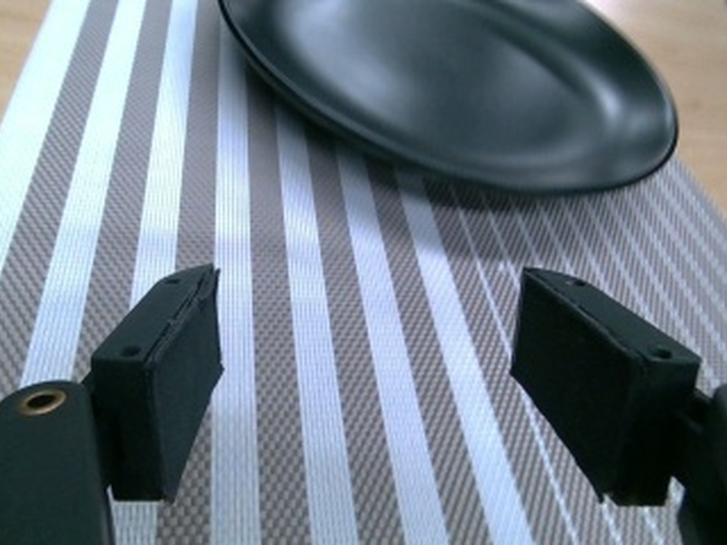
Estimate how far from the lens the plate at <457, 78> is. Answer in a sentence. Measured from the camera, the plate at <457, 78> is 9.7 inches away.
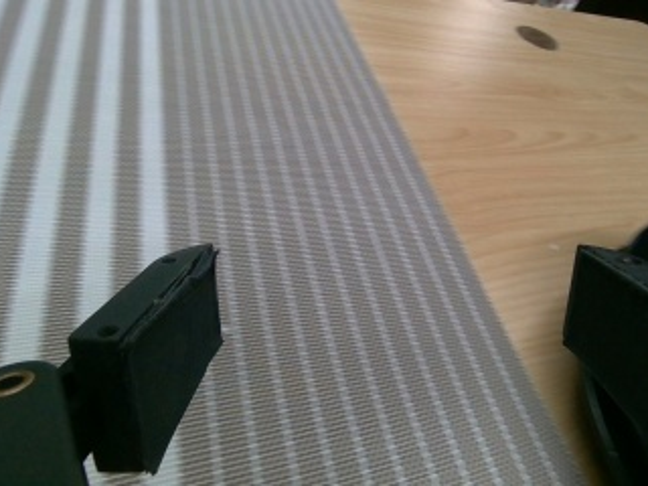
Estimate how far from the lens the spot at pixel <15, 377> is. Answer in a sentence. Measured from the camera, the spot at pixel <15, 377> is 2.5 inches away.
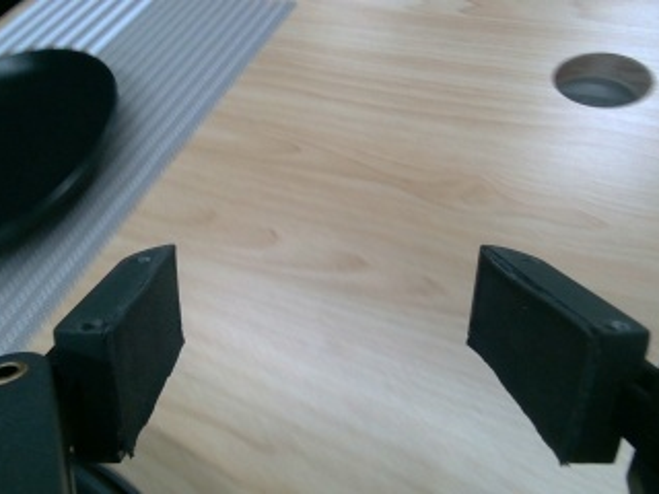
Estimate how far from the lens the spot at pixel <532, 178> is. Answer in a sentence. Measured from the camera, the spot at pixel <532, 178> is 9.4 inches away.
